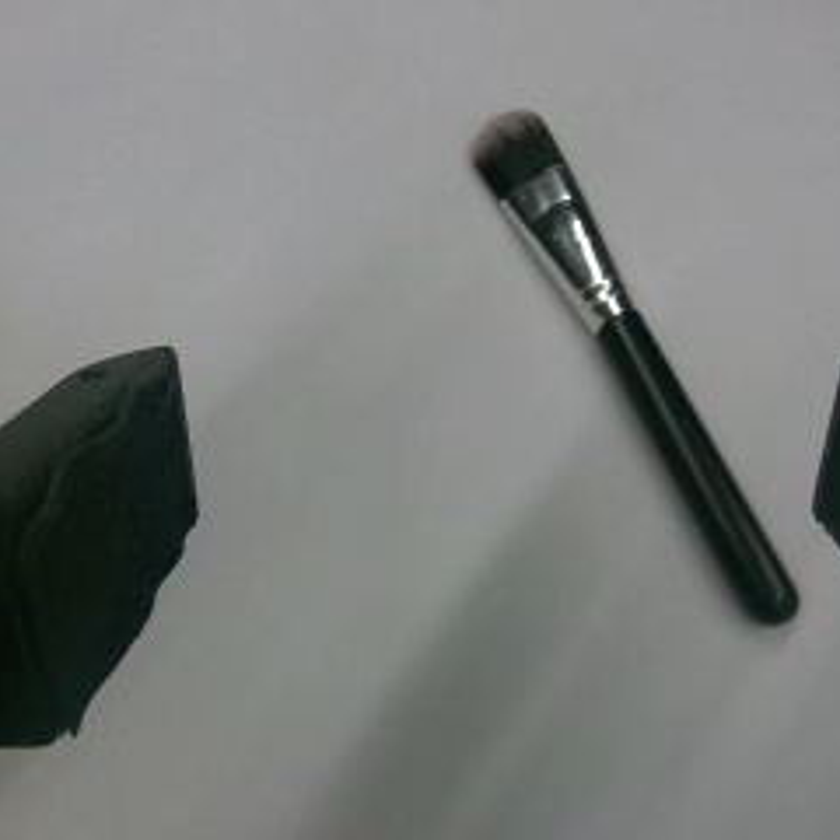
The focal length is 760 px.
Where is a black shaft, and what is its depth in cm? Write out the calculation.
Position in the image: (687, 453)
Endpoints: (613, 318), (782, 621)
Apparent span = √((782 - 613)² + (621 - 318)²) = 347 px
Physical span ≈ 7.8 cm
Distance from the camera = focal length × physical span / apparent span = 760 × 7.8 / 347 = 17.1 cm
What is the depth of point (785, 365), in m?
0.185
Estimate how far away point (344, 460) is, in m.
0.176
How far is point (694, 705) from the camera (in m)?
0.156
